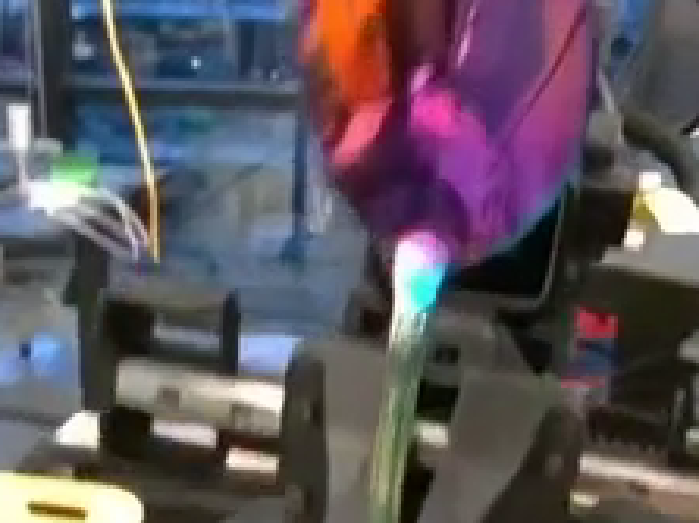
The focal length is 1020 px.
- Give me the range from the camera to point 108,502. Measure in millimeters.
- 667 mm
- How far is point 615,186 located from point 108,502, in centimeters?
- 51.3 cm
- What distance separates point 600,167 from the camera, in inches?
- 9.6 in
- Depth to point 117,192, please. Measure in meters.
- 2.468 m
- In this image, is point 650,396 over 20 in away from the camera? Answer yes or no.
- Yes
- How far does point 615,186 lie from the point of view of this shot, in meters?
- 0.243 m
